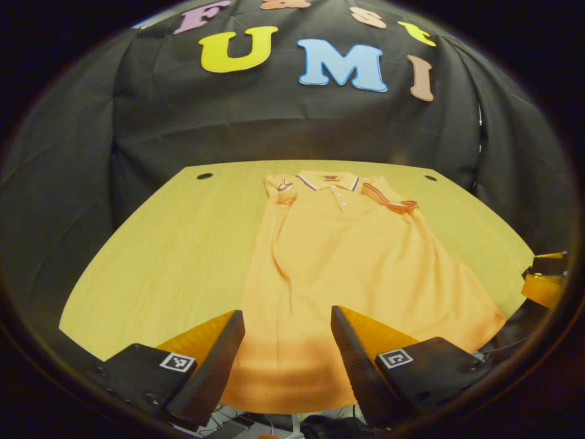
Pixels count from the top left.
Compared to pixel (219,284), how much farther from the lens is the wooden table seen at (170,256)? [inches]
1.6 inches.

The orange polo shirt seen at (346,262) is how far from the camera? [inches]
10.9 inches.

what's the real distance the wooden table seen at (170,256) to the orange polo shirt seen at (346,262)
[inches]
11.4 inches.

